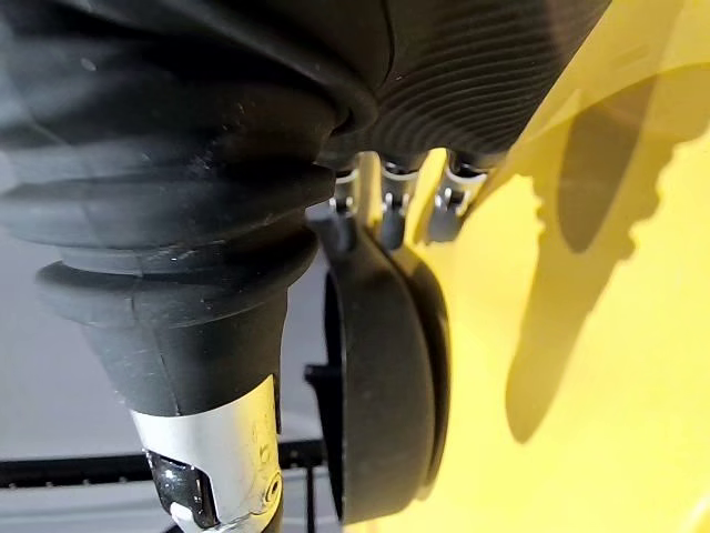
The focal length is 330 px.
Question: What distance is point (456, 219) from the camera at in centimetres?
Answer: 19 cm

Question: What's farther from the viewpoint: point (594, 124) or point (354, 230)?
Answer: point (354, 230)

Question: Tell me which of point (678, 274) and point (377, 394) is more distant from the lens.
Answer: point (377, 394)

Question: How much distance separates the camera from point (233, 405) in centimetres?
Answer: 8 cm

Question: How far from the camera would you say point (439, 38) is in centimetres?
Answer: 6 cm

